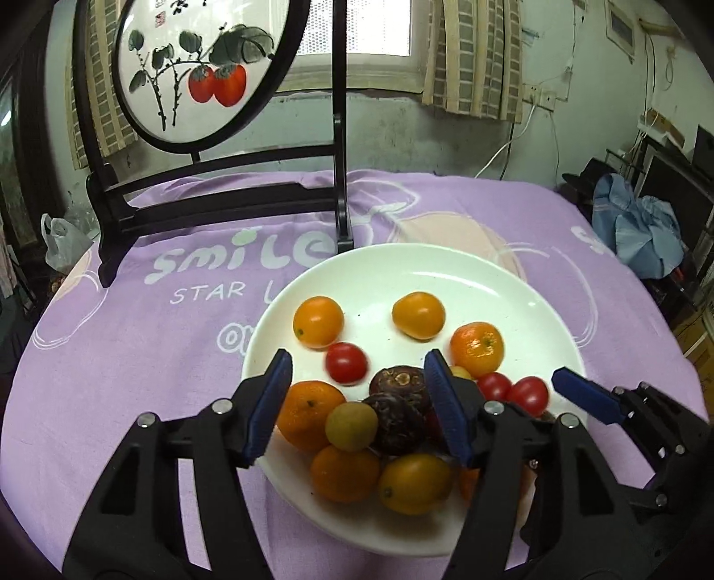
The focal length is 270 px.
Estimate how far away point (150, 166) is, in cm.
75.1
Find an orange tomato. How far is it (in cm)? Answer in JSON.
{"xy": [318, 321], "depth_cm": 18.7}
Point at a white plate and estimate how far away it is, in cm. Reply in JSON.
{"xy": [368, 279], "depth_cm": 24.5}
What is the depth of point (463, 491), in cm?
11.2
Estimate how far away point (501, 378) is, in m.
0.156
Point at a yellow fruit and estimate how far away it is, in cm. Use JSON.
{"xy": [415, 484], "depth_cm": 10.4}
